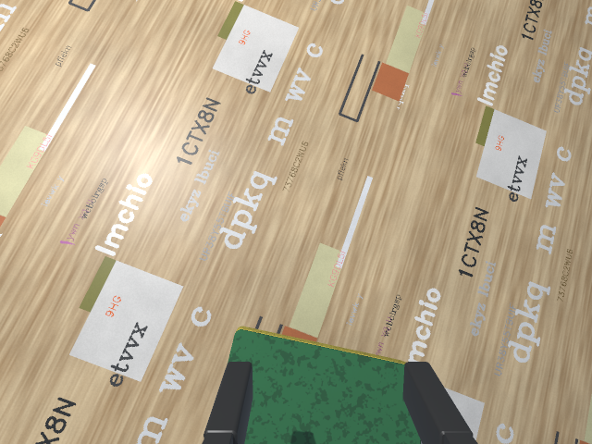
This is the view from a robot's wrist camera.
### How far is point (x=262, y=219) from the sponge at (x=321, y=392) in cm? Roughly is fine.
11

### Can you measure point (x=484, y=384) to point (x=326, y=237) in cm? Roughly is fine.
13

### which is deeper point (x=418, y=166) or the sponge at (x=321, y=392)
point (x=418, y=166)

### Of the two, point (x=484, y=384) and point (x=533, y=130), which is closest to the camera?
point (x=484, y=384)

